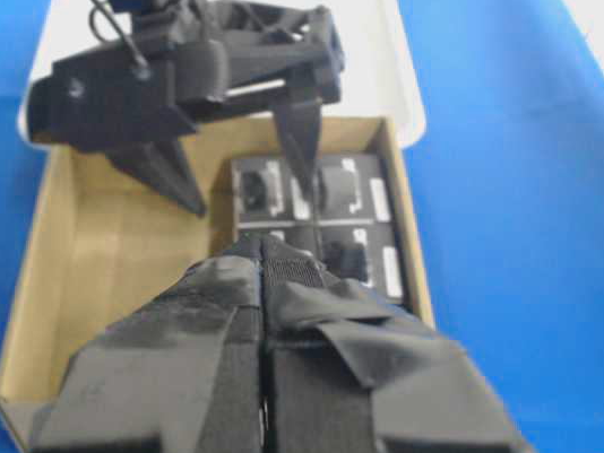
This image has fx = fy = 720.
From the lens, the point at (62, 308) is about 45cm away.
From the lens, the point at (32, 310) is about 39cm away.
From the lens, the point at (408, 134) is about 54cm away.
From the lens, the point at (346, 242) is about 45cm away.
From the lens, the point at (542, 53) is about 66cm away.
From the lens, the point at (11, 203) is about 51cm away.
